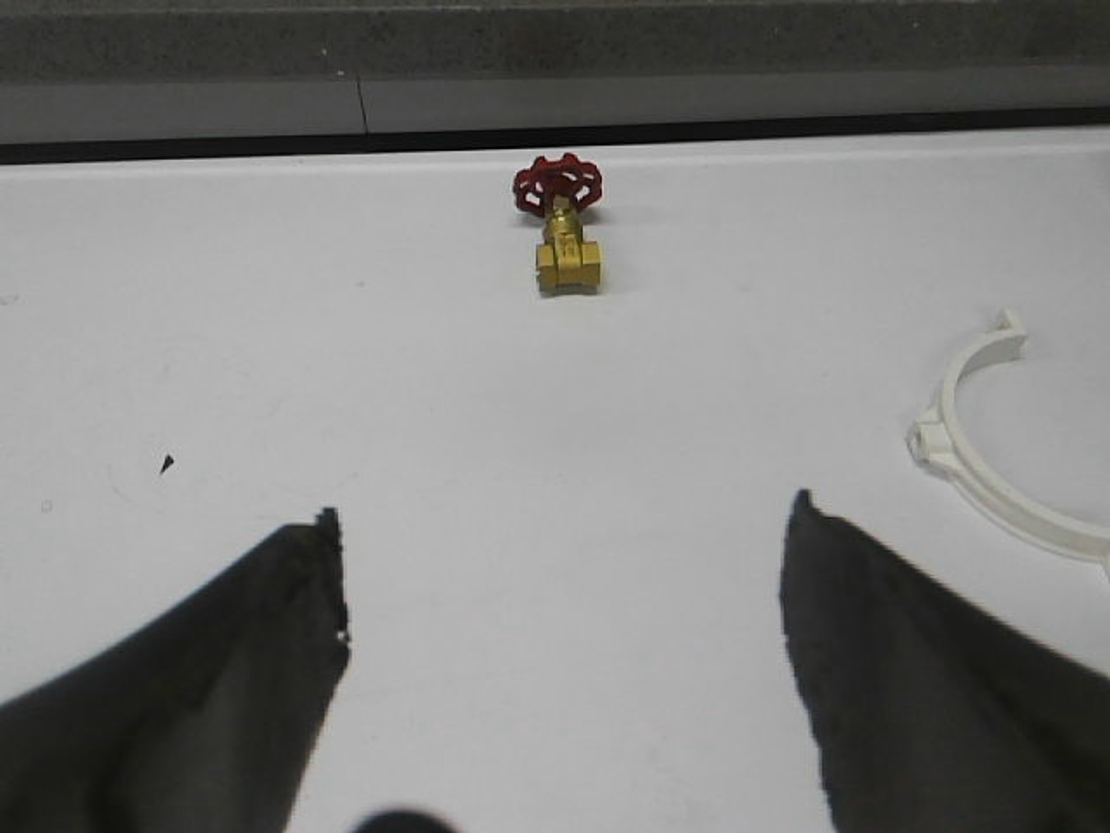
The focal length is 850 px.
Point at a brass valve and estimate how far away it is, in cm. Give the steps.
Position in the image: (552, 191)
Opposite edges: (557, 162), (557, 294)
Size in pixels = 294 − 162 = 132 px
Physical size ≈ 7.2 cm
Depth = focal length × physical size / size in pixels = 850 × 7.2 / 132 = 46.4 cm
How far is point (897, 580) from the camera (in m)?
0.09
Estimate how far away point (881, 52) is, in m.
0.51
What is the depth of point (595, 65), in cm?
51.6
